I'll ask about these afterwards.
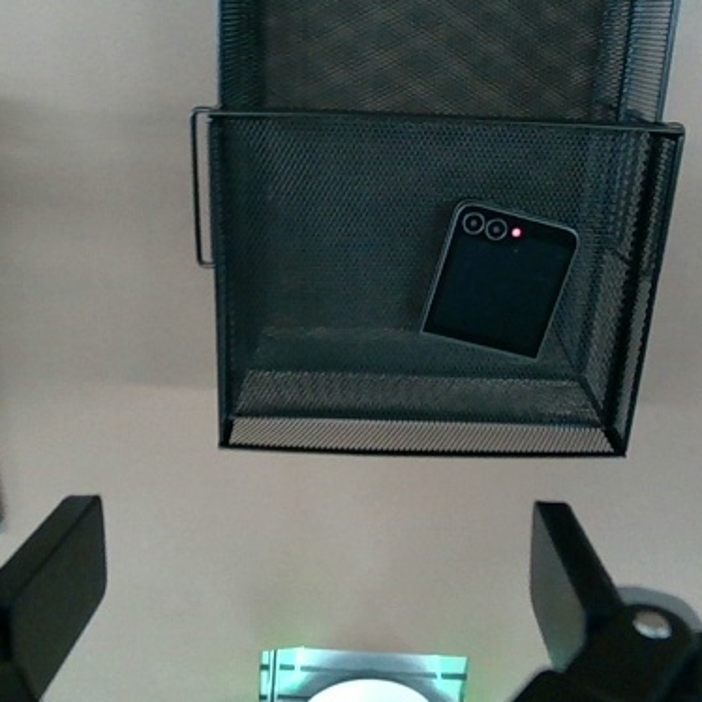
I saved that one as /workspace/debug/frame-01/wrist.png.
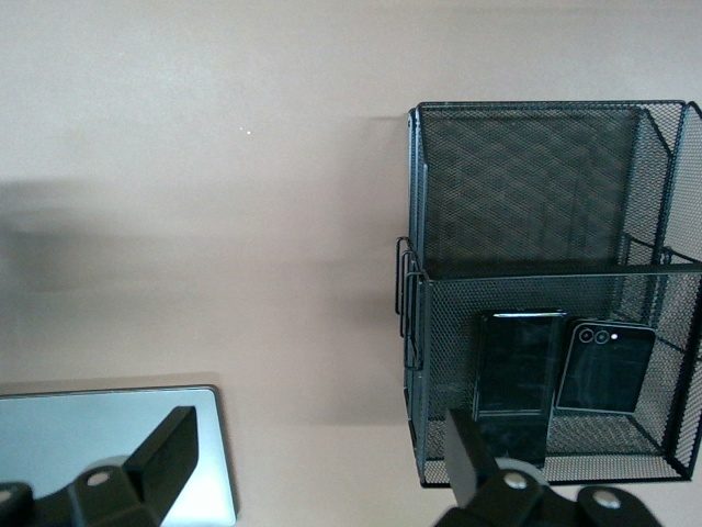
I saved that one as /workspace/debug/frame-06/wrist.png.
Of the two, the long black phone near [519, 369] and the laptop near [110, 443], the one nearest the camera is the long black phone.
